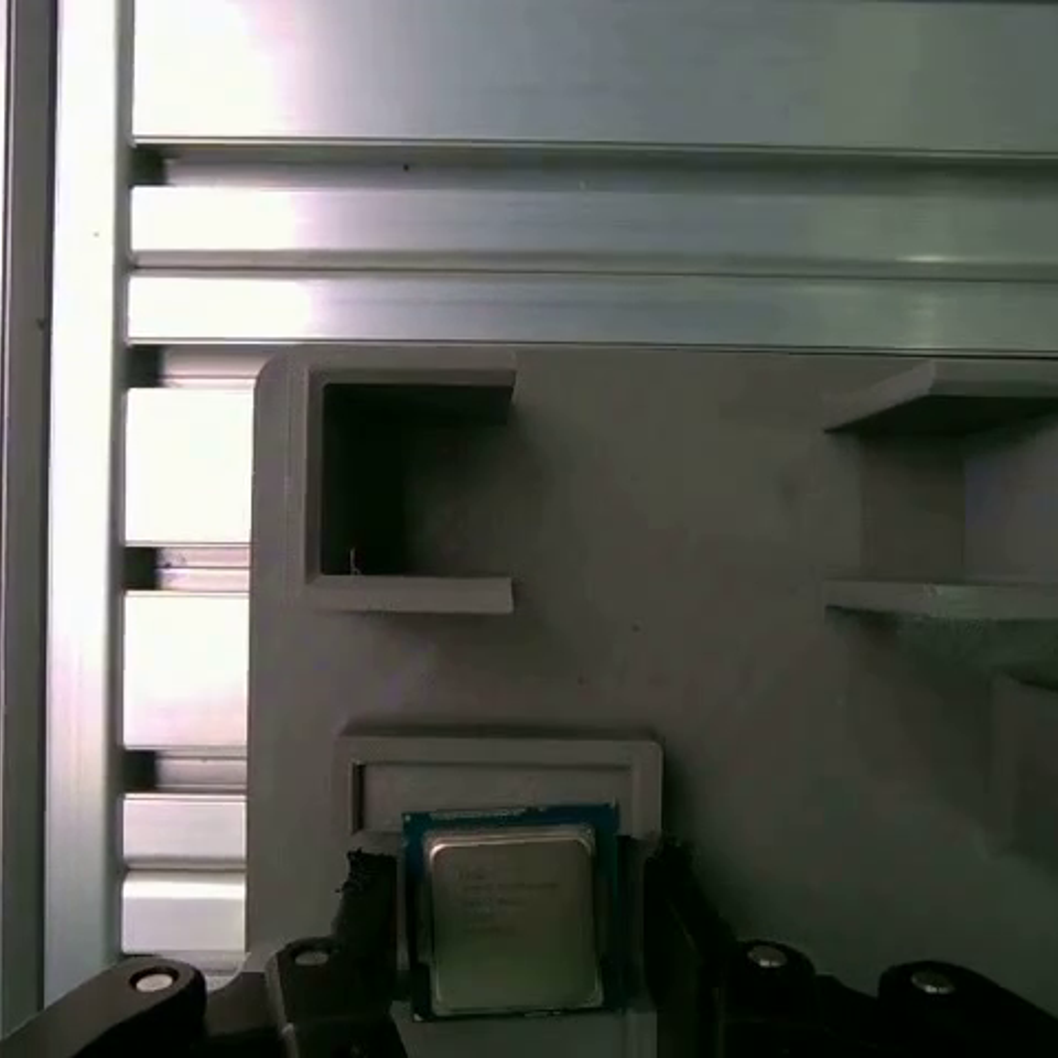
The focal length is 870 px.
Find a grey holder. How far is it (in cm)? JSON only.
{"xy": [1003, 472], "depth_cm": 15.1}
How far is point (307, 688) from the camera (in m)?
0.163
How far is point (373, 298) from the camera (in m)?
0.171
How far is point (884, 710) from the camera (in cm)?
16.4
